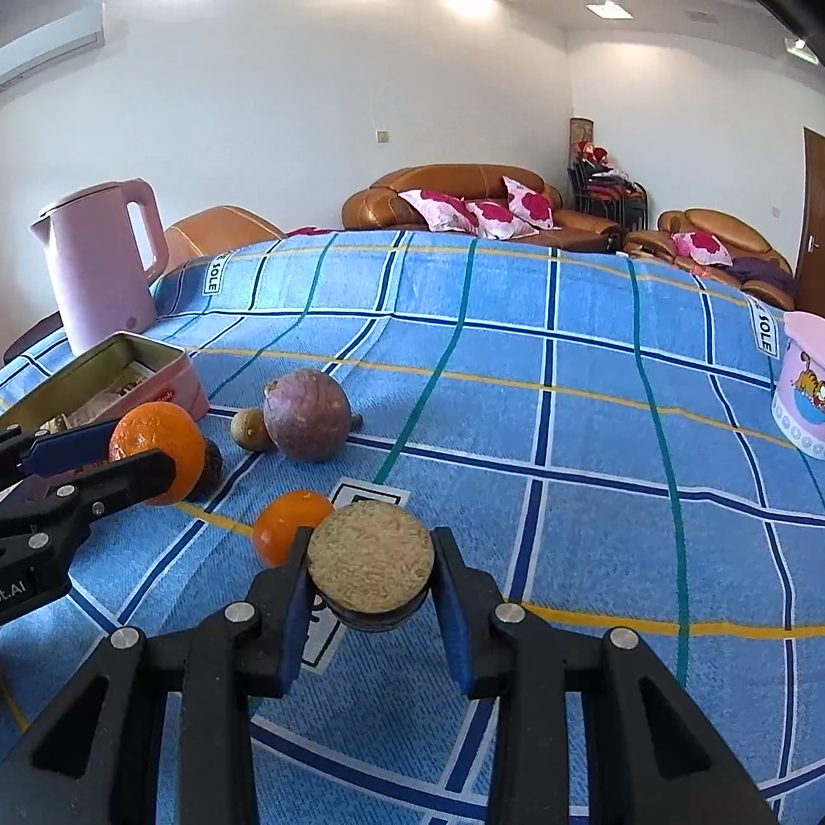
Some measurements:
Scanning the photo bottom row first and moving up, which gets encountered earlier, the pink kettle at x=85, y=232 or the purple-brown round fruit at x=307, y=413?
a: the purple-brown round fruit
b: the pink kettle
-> a
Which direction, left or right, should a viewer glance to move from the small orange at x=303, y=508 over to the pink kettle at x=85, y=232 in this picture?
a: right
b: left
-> b
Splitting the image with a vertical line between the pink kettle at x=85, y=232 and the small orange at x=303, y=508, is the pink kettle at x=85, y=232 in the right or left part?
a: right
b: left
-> b
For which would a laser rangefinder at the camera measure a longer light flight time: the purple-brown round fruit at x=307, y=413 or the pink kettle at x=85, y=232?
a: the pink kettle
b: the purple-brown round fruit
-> a
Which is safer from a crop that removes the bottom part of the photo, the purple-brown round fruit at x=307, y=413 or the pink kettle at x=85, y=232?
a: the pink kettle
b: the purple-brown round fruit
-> a
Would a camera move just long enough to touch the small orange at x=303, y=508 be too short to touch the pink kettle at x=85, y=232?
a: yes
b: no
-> a
